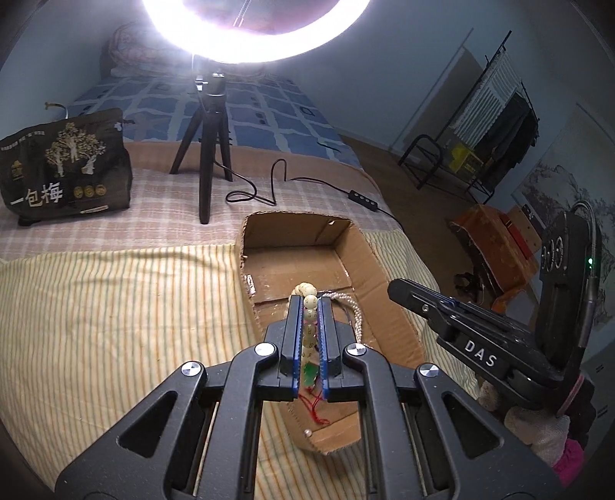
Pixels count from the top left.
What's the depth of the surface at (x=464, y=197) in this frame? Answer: 236.0 cm
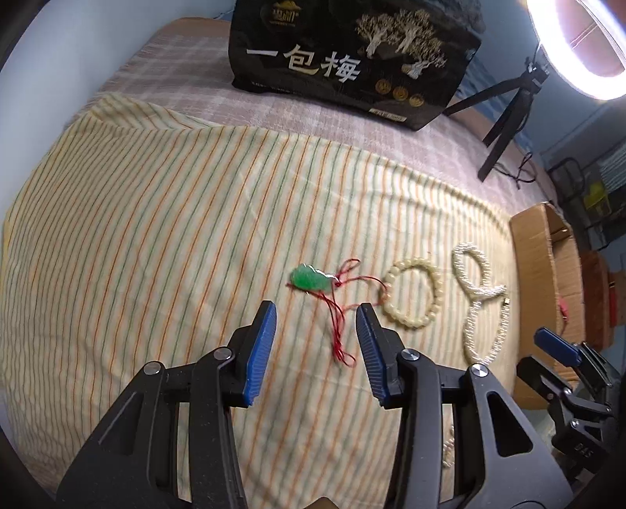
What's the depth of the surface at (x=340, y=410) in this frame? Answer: 13.8 cm
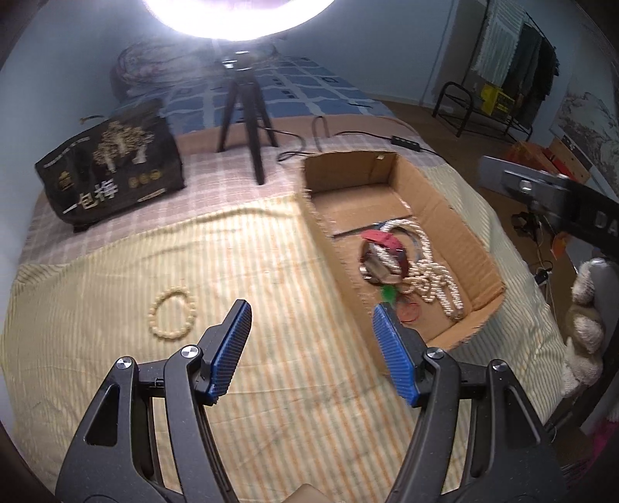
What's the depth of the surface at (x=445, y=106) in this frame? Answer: 173.9 cm
